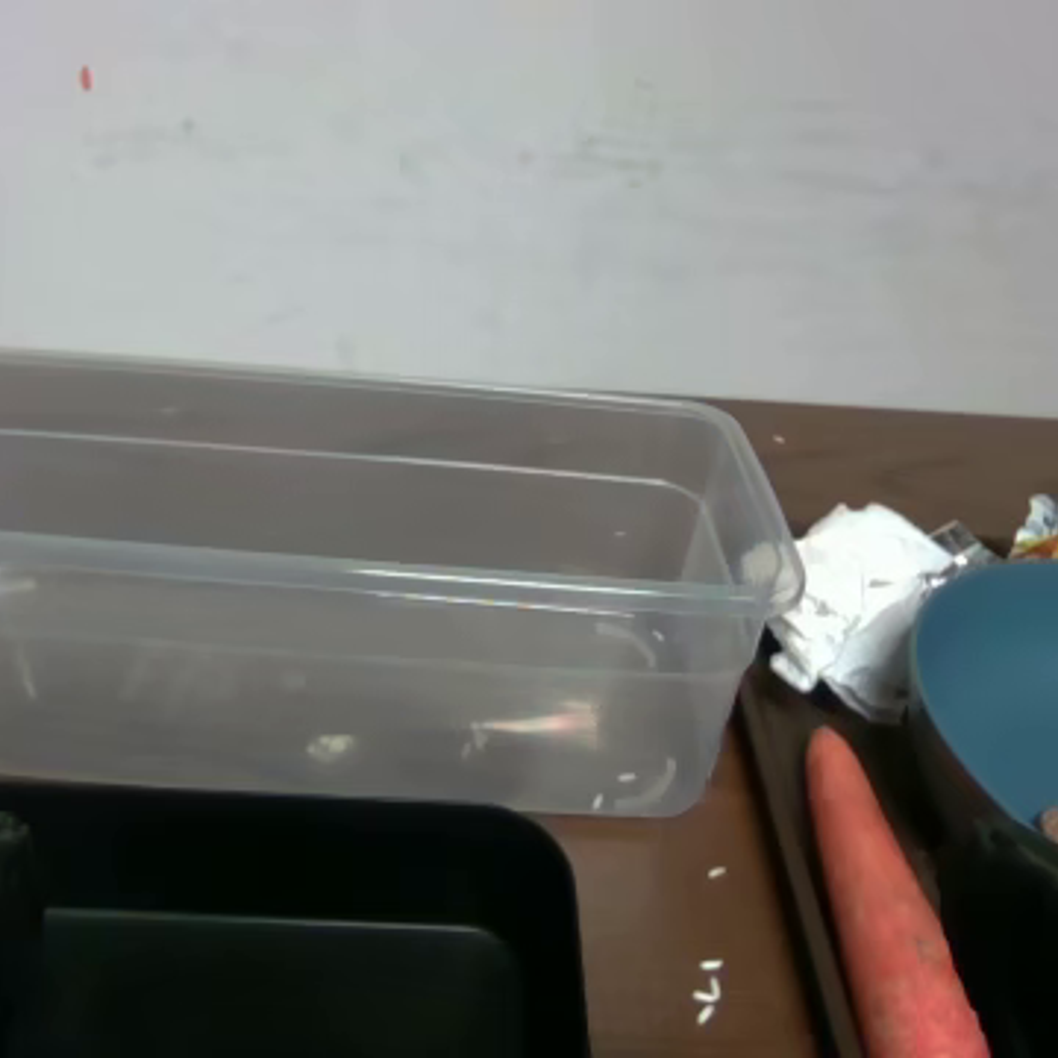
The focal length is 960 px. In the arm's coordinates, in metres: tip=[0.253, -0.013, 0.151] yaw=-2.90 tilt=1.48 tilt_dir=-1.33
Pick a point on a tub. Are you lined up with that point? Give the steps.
Tub: at (260, 589)
Going straight down, the gripper lands: below the image
Gap right in the image ≈ -0.057 m
Gap up in the image ≈ 0.145 m
Image right, in the arm's axes = (cos(yaw), sin(yaw)) = (cos(-2.90), sin(-2.90)) = (-0.971, -0.239)
Image up, in the arm's axes = (-sin(yaw), cos(yaw)) = (0.239, -0.971)
Move = gap right × image right + gap up × image up = -0.057 × (-0.971, -0.239) + 0.145 × (0.239, -0.971) = (0.090, -0.127) m
New position = tip + move = (0.253, -0.013) + (0.090, -0.127) = (0.343, -0.140) m
Length of the move = √(0.090² + (-0.127)²) = 0.156 m
Lined up (within 0.02 m)? 0.156 ≥ 0.02, so no
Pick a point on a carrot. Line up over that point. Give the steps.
Carrot: at (891, 912)
Going straight down, the gripper lands: below the image
Gap right in the image ≈ 0.119 m
Gap up in the image ≈ 0.103 m
Image right, in the arm's axes = (cos(yaw), sin(yaw)) = (cos(-2.90), sin(-2.90)) = (-0.971, -0.239)
Image up, in the arm's axes = (-sin(yaw), cos(yaw)) = (0.239, -0.971)
Move = gap right × image right + gap up × image up = 0.119 × (-0.971, -0.239) + 0.103 × (0.239, -0.971) = (-0.091, -0.128) m
New position = tip + move = (0.253, -0.013) + (-0.091, -0.128) = (0.162, -0.141) m
Length of the move = √((-0.091)² + (-0.128)²) = 0.157 m
Lined up before the move (within 0.02 m)? 0.157 ≥ 0.02, so no
